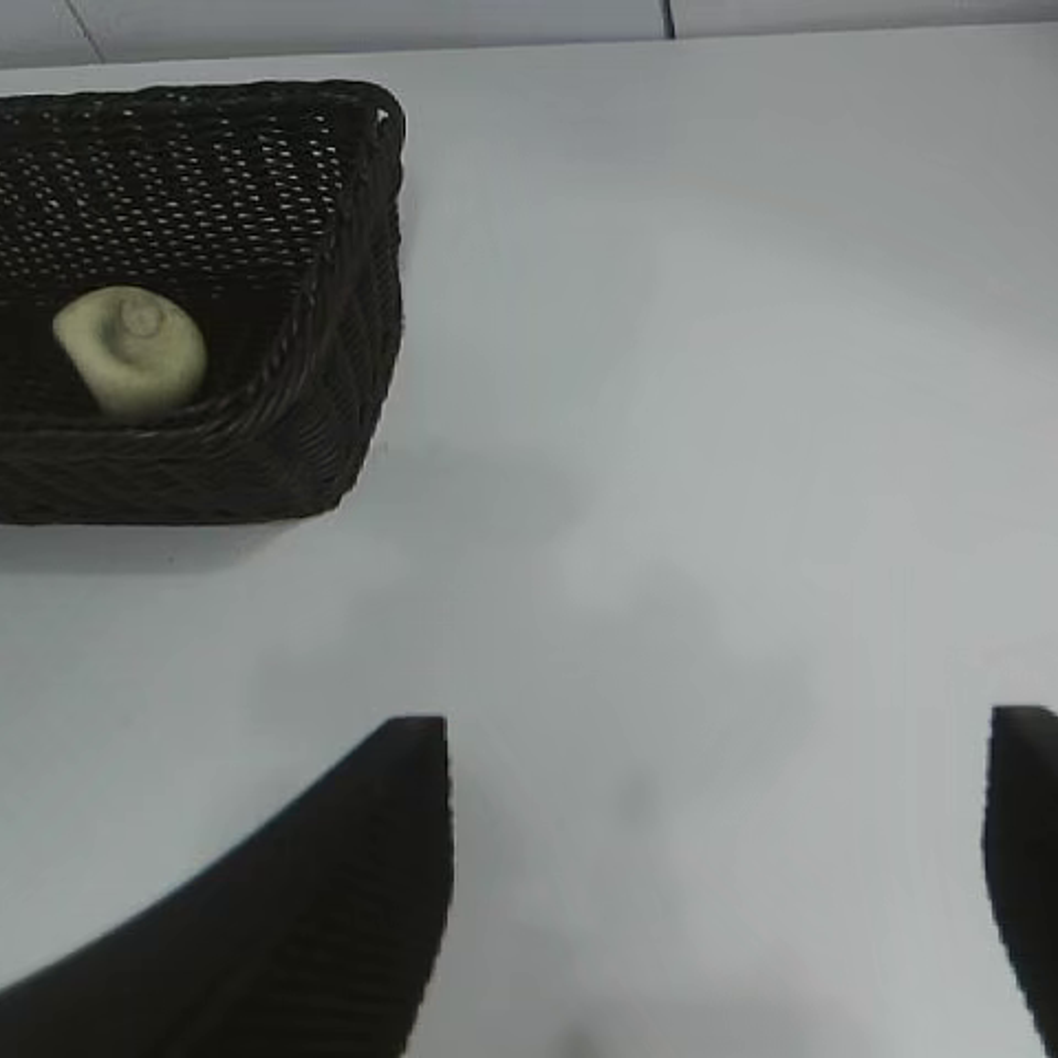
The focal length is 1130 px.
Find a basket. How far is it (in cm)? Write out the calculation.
Position in the image: (239, 199)
Edges: (192, 89), (192, 523)
Size in pixels = 523 - 89 = 434 px
Actual size ≈ 18.4 cm
Distance from the camera = focal length * actual size / size in pixels = 1130 * 18.4 / 434 = 47.9 cm
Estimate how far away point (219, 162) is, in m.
0.493
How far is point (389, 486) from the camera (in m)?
0.467
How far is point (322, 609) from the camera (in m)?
0.428
